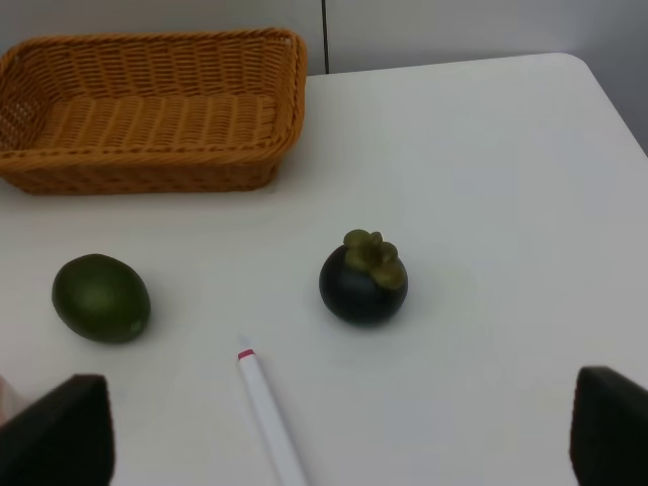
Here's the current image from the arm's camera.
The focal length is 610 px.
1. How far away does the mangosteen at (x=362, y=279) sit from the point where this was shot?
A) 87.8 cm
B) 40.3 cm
B
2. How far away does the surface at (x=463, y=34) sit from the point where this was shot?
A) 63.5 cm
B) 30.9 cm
A
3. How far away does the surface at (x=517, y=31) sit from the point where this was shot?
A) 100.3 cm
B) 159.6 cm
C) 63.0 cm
C
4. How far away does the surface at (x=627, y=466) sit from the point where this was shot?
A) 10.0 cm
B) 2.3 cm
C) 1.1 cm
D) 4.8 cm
A
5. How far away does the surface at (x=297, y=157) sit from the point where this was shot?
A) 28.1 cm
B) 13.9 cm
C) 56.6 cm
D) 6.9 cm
C
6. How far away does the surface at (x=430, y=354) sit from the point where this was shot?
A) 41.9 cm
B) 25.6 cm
A
